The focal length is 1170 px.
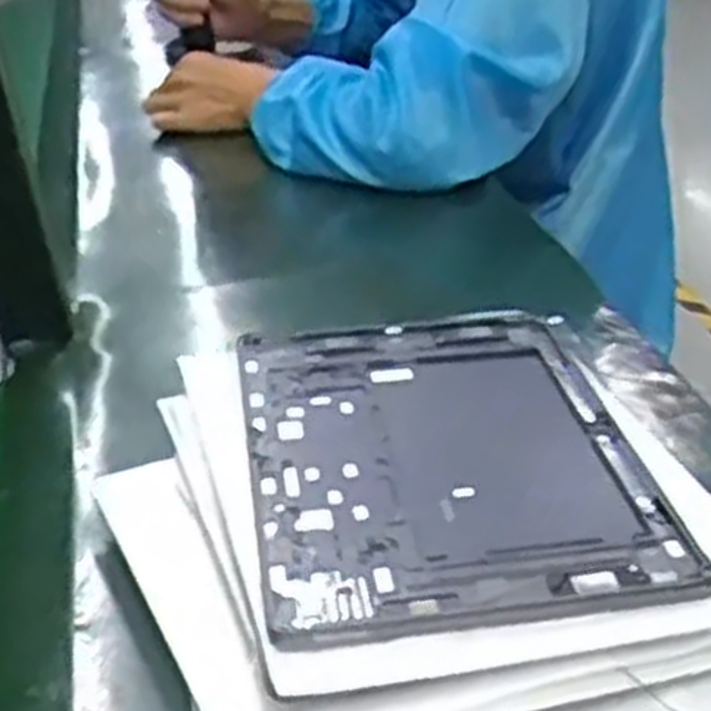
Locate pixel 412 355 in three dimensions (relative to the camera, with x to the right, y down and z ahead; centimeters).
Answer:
(3.0, 0.0, 60.9)

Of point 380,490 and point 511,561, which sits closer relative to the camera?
point 511,561

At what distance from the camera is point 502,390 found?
577 mm

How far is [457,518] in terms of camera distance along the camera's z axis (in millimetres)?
472

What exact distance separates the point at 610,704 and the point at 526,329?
270 mm

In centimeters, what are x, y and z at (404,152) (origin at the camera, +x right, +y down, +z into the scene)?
(3.9, -15.8, 94.6)

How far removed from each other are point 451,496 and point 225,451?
112 millimetres

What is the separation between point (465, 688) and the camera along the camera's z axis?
0.393 metres

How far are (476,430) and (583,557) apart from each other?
0.112 m

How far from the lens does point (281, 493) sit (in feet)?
1.619

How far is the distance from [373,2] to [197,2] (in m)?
0.212

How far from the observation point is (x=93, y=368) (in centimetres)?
72.1

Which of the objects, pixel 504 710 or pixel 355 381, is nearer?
pixel 504 710

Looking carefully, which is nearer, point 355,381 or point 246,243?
point 355,381

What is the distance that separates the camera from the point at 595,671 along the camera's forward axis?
0.399 meters

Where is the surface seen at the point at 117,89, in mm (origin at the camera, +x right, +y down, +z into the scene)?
(-217, -241, 1137)

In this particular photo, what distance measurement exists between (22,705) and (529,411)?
0.847 ft

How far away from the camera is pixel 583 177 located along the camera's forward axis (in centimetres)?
112.9

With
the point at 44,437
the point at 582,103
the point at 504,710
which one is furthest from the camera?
the point at 582,103

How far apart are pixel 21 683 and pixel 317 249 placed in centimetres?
49.8

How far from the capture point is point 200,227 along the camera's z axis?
3.195ft

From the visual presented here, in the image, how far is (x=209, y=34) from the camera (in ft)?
3.894

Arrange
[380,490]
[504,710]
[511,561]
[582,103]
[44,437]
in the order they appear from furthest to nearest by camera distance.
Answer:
[582,103] → [44,437] → [380,490] → [511,561] → [504,710]
